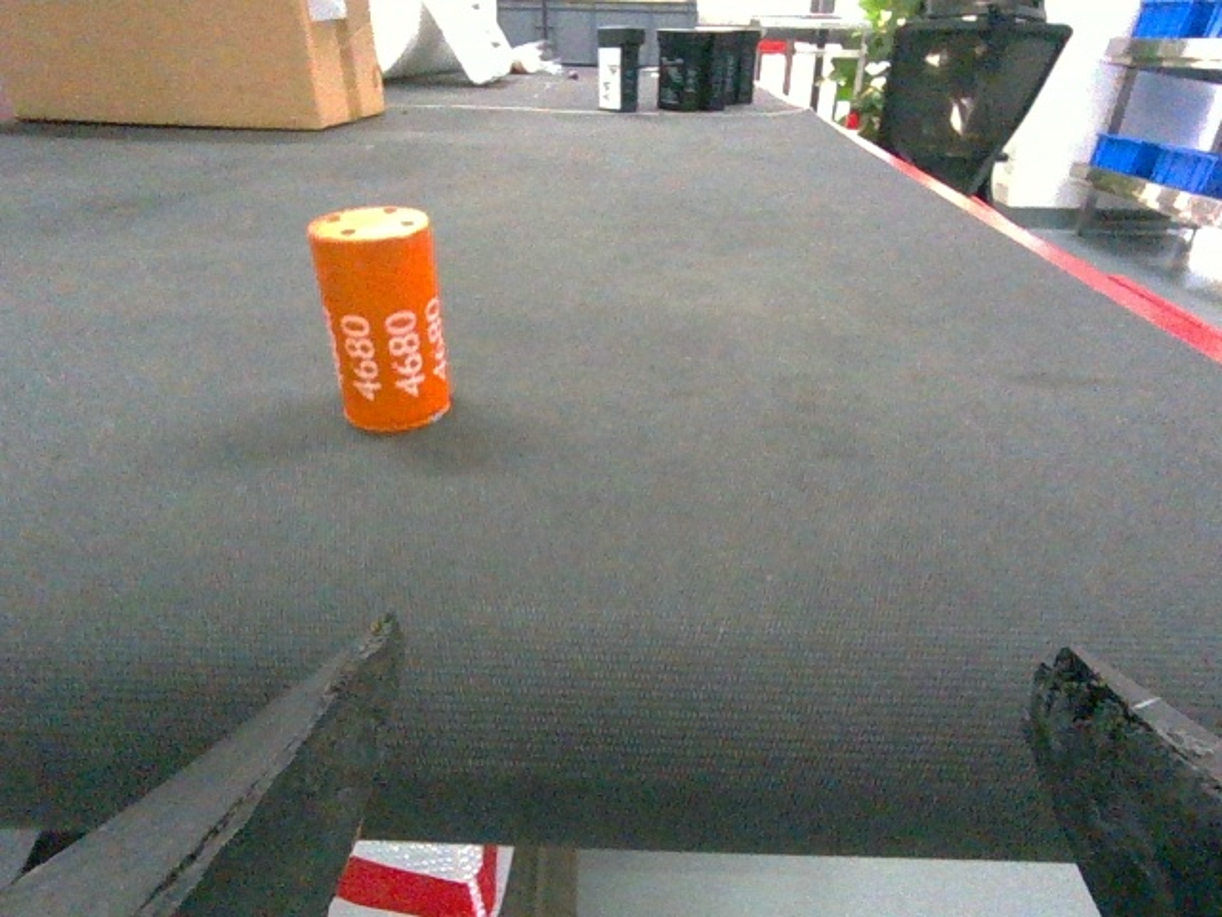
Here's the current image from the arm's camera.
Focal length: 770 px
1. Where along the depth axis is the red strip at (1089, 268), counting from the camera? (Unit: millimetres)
556 mm
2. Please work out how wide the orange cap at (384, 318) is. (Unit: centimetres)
4.5 cm
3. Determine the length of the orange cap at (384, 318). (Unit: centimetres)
9.2 cm
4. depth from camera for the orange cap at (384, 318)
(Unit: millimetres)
298 mm
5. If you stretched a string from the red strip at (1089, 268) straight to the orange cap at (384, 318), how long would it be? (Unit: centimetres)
51.2 cm
